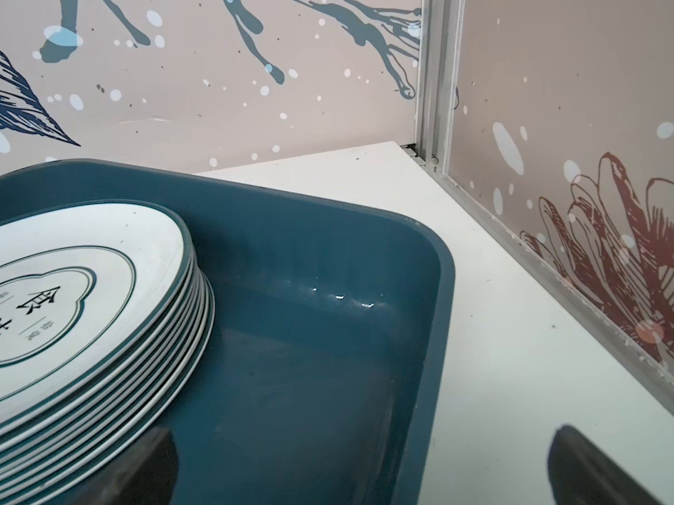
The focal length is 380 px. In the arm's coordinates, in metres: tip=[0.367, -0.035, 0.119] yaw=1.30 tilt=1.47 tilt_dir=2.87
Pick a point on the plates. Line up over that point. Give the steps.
Plates: pixel (1, 318)
Spot straight below the gripper: below the image
Gap right in the image ~ -0.196 m
Gap up in the image ~ 0.097 m
Image right, in the arm's axes = (cos(yaw), sin(yaw)) = (cos(1.30), sin(1.30)) = (0.267, 0.964)
Image up, in the arm's axes = (-sin(yaw), cos(yaw)) = (-0.964, 0.267)
Move = gap right * image right + gap up * image up = -0.196 * (0.267, 0.964) + 0.097 * (-0.964, 0.267) = (-0.146, -0.163) m
Goal = tip + move = (0.367, -0.035) + (-0.146, -0.163) = (0.221, -0.198) m
Length of the move = sqrt((-0.146)**2 + (-0.163)**2) = 0.219 m
Lined up before the move (within 0.02 m)? 0.219 >= 0.02, so no
